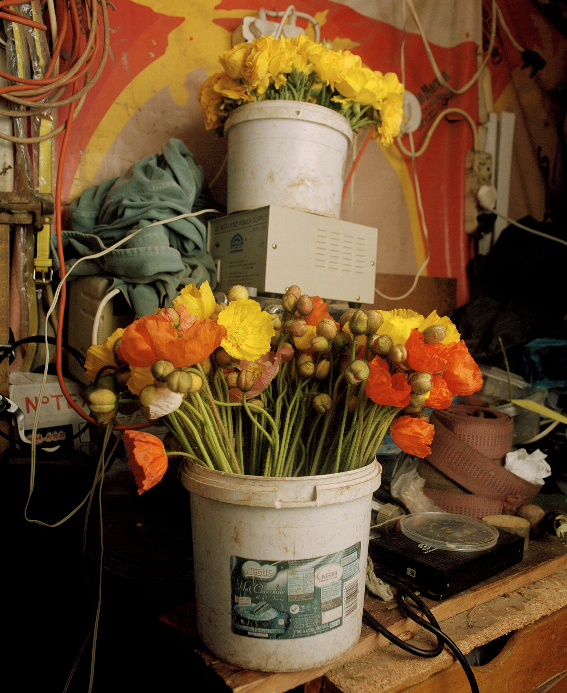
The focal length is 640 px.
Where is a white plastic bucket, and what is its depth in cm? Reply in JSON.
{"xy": [280, 564], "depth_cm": 61.0}
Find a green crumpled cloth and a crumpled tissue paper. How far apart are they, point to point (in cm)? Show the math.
Green crumpled cloth: pixel (153, 244), depth ≈ 99.6 cm
Crumpled tissue paper: pixel (528, 465), depth ≈ 103.4 cm
Difference in the image plane ≈ 69.6 cm
Depth difference = 103.4 - 99.6 = 3.8 cm
Straight-line distance = sqrt(difference in the image plane^2 + depth difference^2) = sqrt(69.6^2 + 3.8^2) = 69.7 cm
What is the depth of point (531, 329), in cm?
136.4
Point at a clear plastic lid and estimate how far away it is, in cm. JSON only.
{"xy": [449, 531], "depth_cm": 81.6}
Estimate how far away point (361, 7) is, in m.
1.504
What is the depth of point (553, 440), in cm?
123.5
